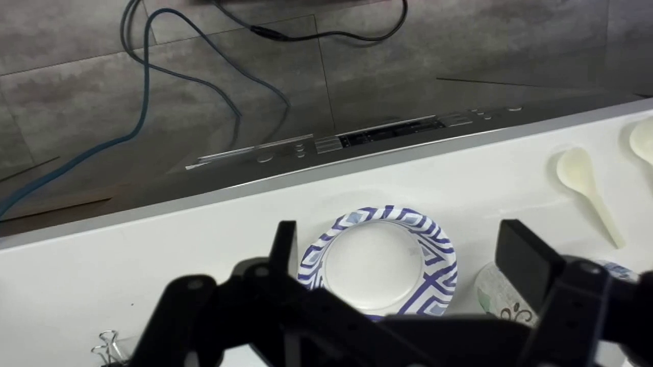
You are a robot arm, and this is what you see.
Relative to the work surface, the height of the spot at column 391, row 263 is 0.000 m.
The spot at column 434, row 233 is 0.038 m above the work surface.
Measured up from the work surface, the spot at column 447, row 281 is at 0.033 m.
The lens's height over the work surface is 0.334 m.
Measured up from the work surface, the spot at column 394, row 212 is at 0.038 m.
